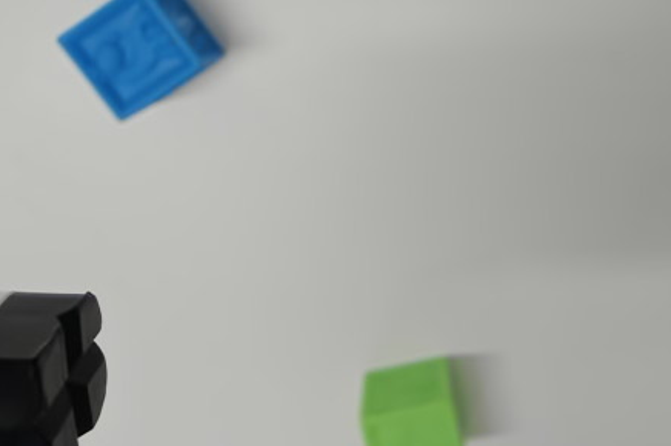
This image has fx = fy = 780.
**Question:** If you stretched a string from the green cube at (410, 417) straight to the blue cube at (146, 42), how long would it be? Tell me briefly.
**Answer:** 0.25 metres

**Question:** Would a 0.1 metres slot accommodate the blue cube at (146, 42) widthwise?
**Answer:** yes

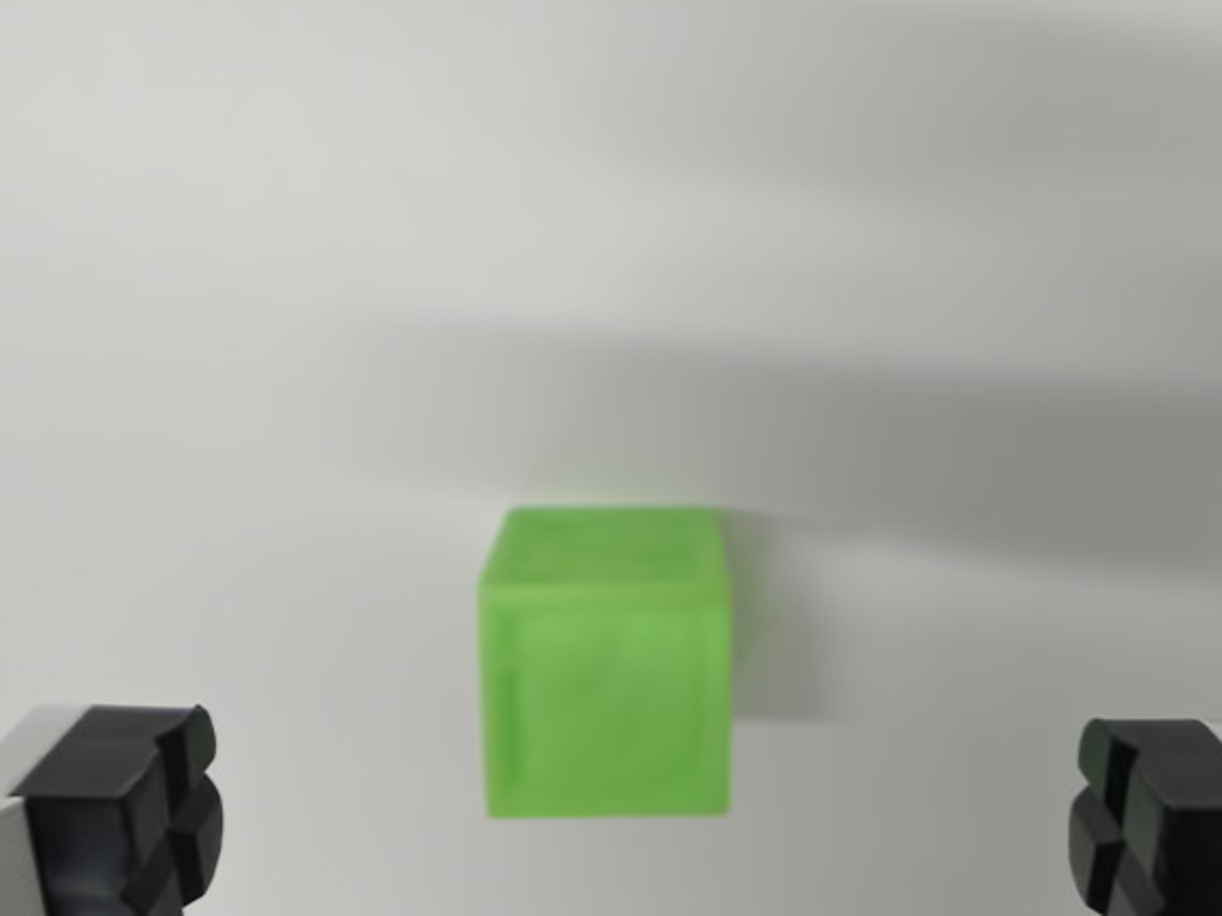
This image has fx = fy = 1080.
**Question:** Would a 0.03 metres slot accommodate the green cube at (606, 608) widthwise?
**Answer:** no

